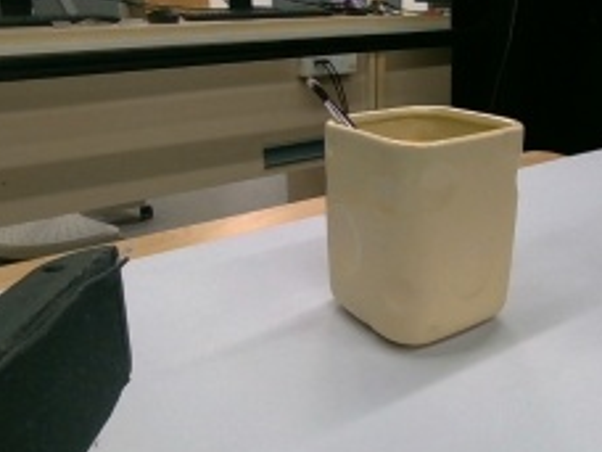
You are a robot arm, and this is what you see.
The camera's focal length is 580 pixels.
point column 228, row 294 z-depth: 36 centimetres.
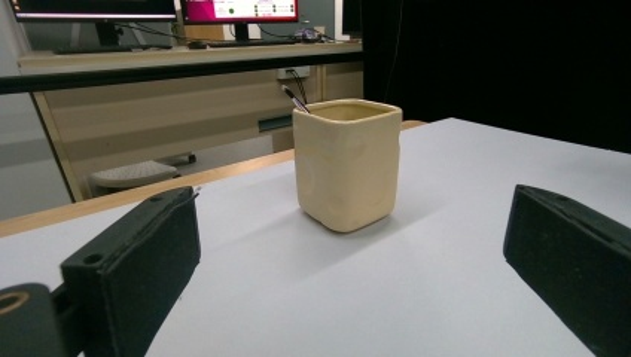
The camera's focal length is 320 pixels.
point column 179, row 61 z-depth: 122 centimetres.
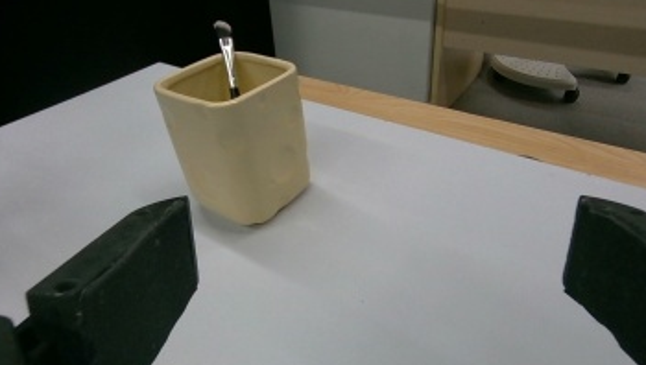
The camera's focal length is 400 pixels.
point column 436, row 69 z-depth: 147 centimetres.
